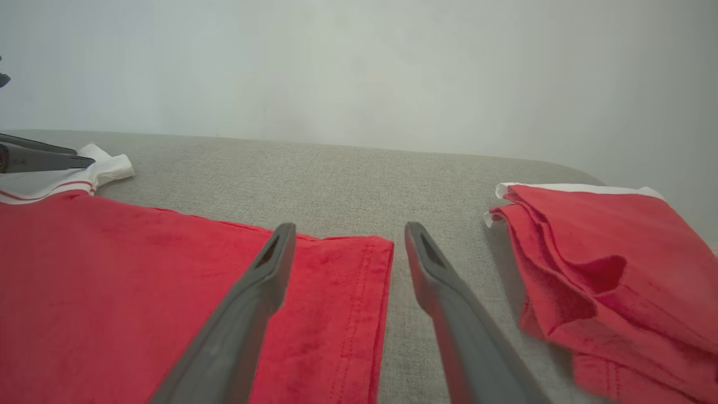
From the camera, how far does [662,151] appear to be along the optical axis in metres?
0.48

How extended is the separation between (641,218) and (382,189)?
20.0cm

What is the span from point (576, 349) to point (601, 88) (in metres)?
0.50

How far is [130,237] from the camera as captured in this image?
0.20m

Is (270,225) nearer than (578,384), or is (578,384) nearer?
(578,384)

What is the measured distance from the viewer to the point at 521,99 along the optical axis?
46.3 centimetres

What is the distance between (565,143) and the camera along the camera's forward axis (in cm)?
49.8

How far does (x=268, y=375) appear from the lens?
0.13 metres

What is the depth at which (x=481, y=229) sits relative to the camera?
23.2cm

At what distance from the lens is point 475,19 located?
40.7cm

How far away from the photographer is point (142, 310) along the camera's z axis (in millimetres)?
156

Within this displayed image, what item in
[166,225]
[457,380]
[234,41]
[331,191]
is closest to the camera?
[457,380]

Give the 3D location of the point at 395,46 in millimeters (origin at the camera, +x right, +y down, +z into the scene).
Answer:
(60, -248, 440)

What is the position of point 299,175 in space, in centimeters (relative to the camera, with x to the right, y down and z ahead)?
(-6.1, -2.7, 29.0)

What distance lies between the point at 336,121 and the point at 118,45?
424mm

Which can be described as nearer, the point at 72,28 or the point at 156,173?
the point at 156,173

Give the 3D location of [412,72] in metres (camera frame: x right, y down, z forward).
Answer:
(0.092, -0.214, 0.460)

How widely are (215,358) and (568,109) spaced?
59.6 cm

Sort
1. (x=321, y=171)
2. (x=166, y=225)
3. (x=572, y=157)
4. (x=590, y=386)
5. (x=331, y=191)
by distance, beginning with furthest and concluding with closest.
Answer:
(x=572, y=157)
(x=321, y=171)
(x=331, y=191)
(x=166, y=225)
(x=590, y=386)

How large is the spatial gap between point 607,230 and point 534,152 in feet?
1.30

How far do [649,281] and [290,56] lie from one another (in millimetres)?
512

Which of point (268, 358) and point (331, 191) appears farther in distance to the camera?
point (331, 191)

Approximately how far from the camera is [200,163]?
307 millimetres
